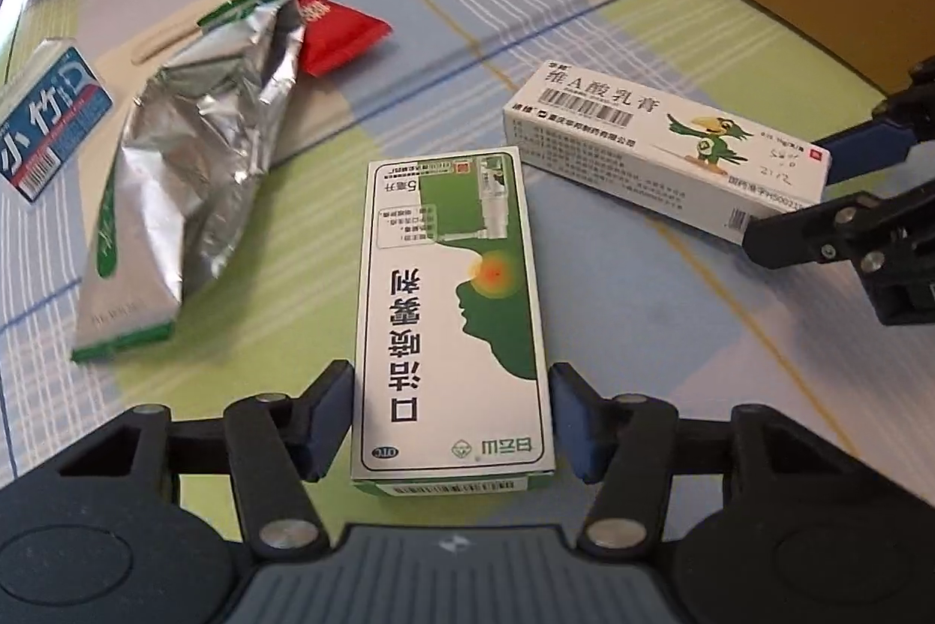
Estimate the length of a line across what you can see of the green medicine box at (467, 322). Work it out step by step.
True size: about 5.3 cm
Edges: (357, 332), (540, 316)
Size in pixels = sqrt((540 - 357)^2 + (332 - 316)^2) = 184 px
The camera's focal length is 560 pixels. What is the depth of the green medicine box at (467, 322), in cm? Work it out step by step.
Distance from the camera = focal length * true size / size in pixels = 560 * 5.3 / 184 = 16.1 cm
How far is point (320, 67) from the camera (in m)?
0.251
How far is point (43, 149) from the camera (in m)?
0.233
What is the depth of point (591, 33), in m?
0.271
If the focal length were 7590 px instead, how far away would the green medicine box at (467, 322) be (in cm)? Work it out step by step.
Distance from the camera = focal length * true size / size in pixels = 7590 * 5.3 / 184 = 218.6 cm
